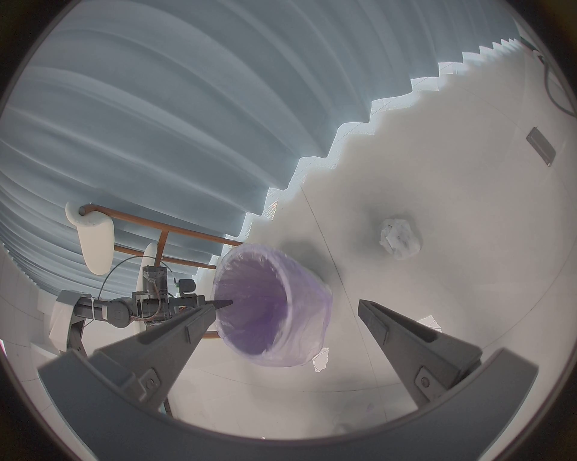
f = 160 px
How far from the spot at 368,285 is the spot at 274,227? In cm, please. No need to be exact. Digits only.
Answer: 44
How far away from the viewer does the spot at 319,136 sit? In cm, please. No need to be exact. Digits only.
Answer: 47
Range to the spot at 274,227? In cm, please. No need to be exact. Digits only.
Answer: 68
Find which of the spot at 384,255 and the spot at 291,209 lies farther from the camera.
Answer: spot at 291,209
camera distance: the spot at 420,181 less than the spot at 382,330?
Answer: no
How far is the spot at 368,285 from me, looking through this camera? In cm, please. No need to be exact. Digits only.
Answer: 36
